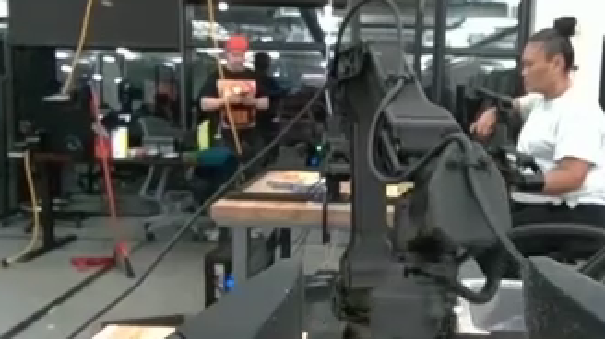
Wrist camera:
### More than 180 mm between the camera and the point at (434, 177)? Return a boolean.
true

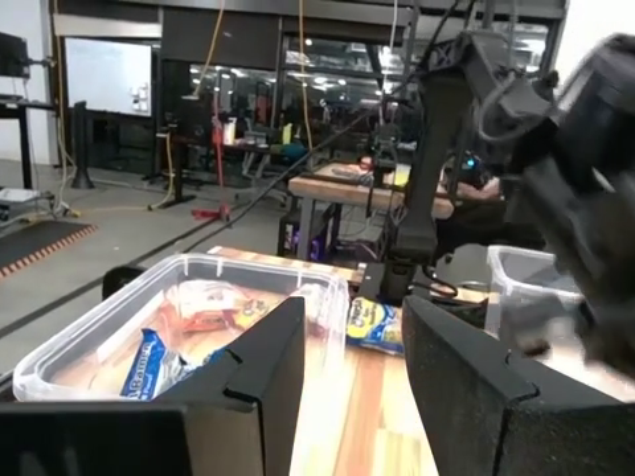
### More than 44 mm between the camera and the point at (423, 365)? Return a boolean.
true

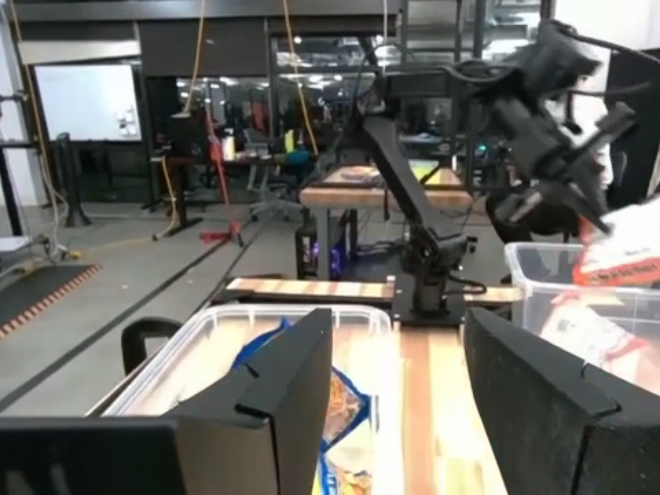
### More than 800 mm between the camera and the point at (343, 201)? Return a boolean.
true

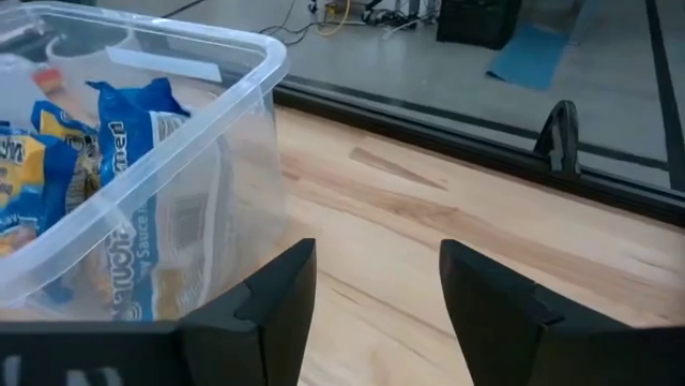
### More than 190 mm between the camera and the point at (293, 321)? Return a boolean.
false

